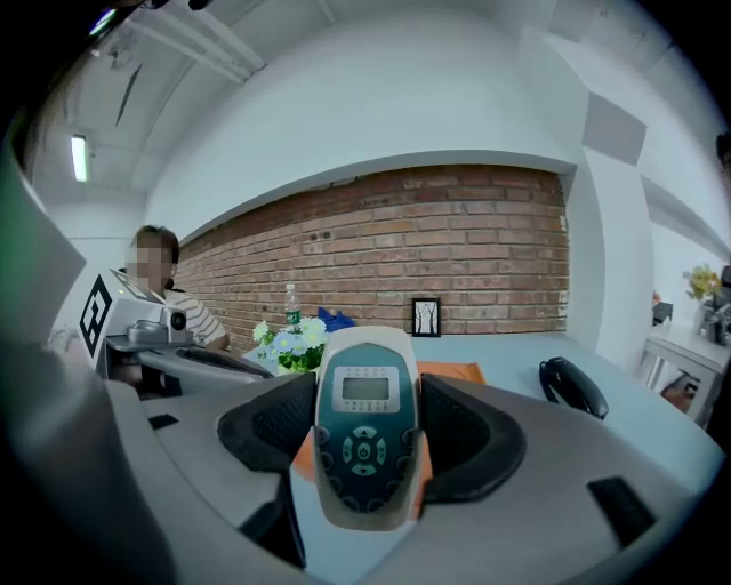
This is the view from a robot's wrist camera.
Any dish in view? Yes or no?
no

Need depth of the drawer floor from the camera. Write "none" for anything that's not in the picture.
none

Is it the spot at pixel (457,158) or the grey-white remote control that's farther from the camera? Write "none" for anything that's not in the picture.
I think the spot at pixel (457,158).

Tell me how far it is between the spot at pixel (270,386) and the spot at pixel (462,307).
roughly 69.7 centimeters

